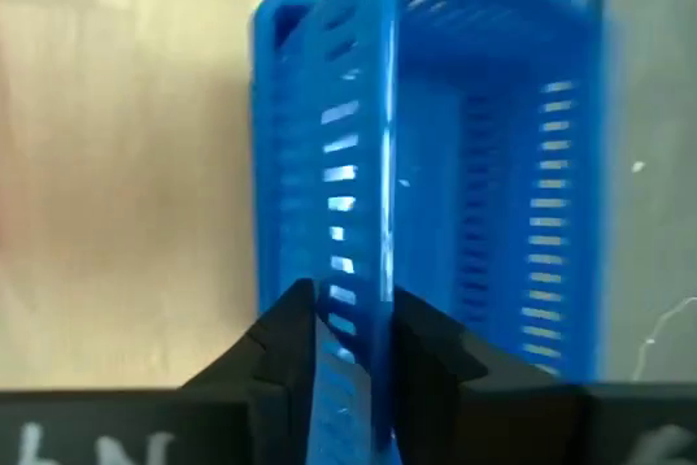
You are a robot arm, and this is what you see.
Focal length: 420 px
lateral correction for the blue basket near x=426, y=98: Right
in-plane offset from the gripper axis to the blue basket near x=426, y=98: Right 5 centimeters / up 5 centimeters
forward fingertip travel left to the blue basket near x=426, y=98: 10 centimeters
